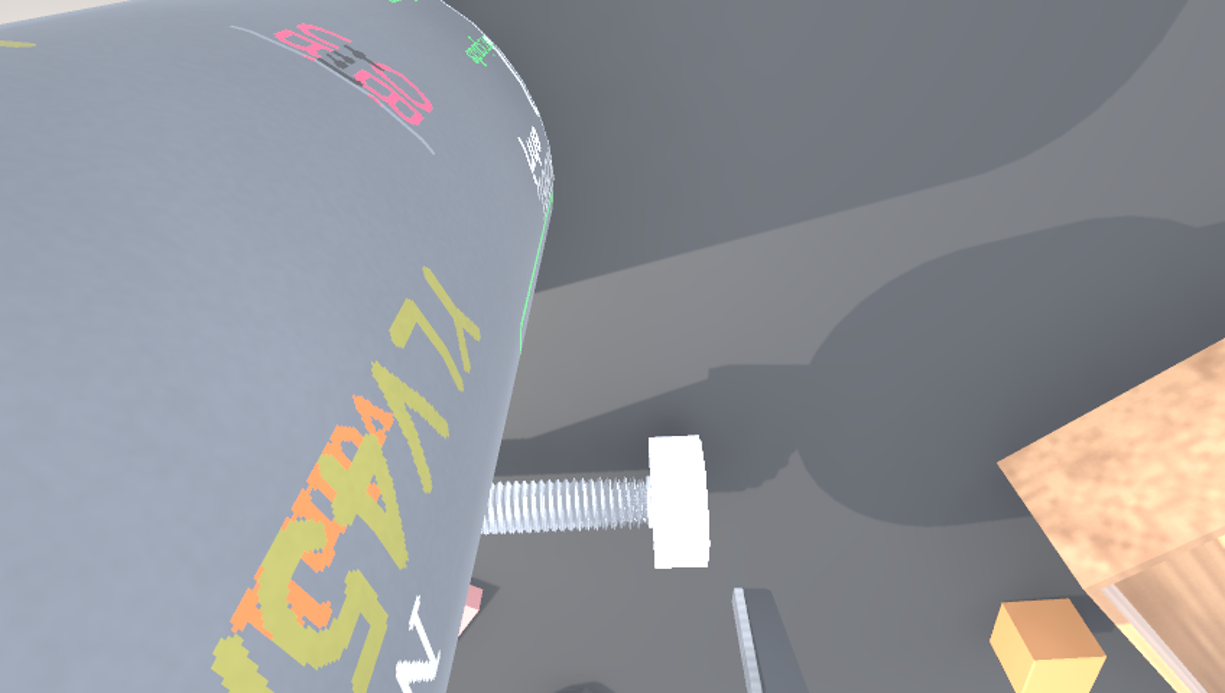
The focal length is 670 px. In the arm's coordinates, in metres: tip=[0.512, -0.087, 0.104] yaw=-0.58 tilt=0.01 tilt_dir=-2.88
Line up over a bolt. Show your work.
Bolt: at (624, 503)
Spot straight below the gripper: (569, 517)
Gap right in the picture ≈ 0.012 m
Gap up in the picture ≈ 0.008 m
Picture right, in the arm's axes = (cos(yaw), sin(yaw)) = (cos(-0.58), sin(-0.58)) = (0.836, -0.548)
Picture up, in the arm's axes = (-sin(yaw), cos(yaw)) = (0.548, 0.836)
Move = gap right × picture right + gap up × picture up = 0.012 × (0.836, -0.548) + 0.008 × (0.548, 0.836) = (0.014, 0.000) m
Goal = tip + move = (0.512, -0.087) + (0.014, 0.000) = (0.526, -0.087) m
Length of the move = √(0.014² + 0.000²) = 0.014 m
Lined up to begin with (within 0.02 m)? 0.014 < 0.02, so yes
